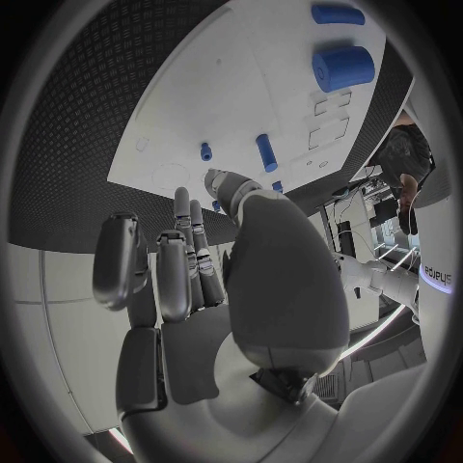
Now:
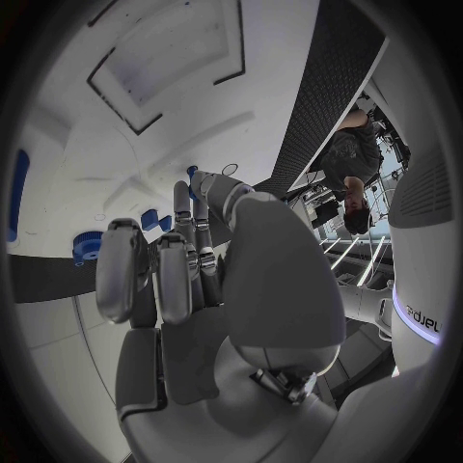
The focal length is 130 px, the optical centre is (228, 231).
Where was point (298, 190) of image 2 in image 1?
[358, 182]
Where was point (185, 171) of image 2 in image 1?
[306, 161]
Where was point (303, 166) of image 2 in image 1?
[361, 162]
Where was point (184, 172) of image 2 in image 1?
[305, 162]
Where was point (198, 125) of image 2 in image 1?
[319, 144]
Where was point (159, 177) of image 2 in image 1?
[295, 163]
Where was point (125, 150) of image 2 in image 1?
[291, 148]
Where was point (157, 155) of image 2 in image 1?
[300, 153]
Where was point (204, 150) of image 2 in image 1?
[317, 154]
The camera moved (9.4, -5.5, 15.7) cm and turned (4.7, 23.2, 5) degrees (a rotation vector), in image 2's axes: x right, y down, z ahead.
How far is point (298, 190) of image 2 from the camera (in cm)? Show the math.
In image 1: (358, 182)
Lens distortion: too large to triangulate
Depth by eye ~ 57.9 cm
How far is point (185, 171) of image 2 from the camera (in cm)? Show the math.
In image 1: (306, 161)
Lens distortion: too large to triangulate
Depth by eye ~ 12.9 cm
